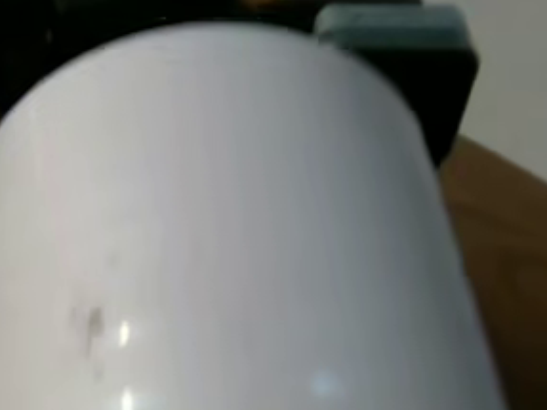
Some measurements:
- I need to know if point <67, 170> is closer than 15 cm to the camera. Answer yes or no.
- yes
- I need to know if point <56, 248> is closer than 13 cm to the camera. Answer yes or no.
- yes
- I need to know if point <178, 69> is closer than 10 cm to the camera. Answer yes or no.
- yes
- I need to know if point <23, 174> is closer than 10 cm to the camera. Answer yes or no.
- yes
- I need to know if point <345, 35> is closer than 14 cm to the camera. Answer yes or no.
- no
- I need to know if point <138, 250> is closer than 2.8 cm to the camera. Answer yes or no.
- no
